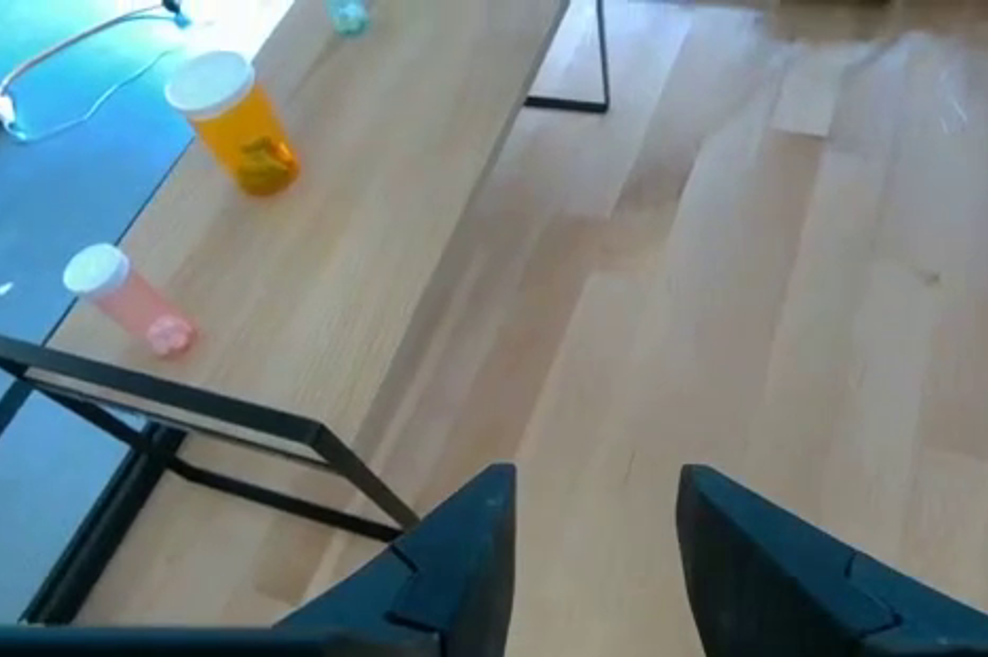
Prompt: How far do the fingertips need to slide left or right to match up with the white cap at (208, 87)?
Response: 17.3 cm to the left.

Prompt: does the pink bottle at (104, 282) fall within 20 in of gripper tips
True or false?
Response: True.

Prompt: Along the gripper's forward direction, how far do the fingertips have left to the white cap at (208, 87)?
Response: 27.5 cm.

